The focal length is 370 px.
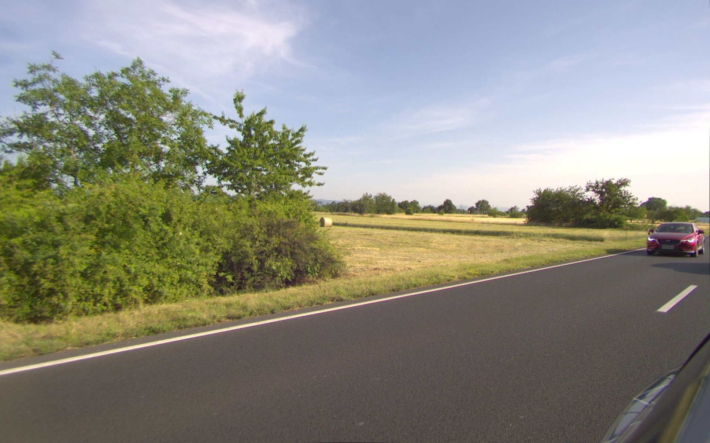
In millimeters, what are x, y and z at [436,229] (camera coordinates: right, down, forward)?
(10811, 1405, 45716)

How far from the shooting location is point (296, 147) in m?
17.0

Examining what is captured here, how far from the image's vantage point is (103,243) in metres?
6.79

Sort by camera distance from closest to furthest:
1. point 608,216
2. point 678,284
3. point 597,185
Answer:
point 678,284 → point 608,216 → point 597,185

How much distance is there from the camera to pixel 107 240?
6686 mm

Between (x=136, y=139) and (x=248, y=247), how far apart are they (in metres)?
12.7

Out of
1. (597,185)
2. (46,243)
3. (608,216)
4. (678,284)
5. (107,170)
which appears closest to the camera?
(46,243)

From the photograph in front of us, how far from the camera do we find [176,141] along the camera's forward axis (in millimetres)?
16473

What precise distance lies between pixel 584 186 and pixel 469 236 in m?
43.8

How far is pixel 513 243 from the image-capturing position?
1142 inches

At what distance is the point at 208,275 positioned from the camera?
804cm

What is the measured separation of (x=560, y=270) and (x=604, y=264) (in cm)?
283

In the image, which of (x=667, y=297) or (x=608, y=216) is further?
(x=608, y=216)

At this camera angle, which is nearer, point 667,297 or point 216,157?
point 667,297

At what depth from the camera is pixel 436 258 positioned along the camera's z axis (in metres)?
19.0

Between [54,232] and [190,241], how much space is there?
2.34 metres

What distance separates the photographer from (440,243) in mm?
28638

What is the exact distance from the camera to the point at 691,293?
7538mm

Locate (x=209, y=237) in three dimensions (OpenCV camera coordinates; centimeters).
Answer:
(-335, 46, 874)

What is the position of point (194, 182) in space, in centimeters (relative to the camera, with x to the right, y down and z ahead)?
(-782, -165, 1840)

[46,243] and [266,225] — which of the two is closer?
[46,243]

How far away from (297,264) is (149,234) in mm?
3436

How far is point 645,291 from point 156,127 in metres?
19.6
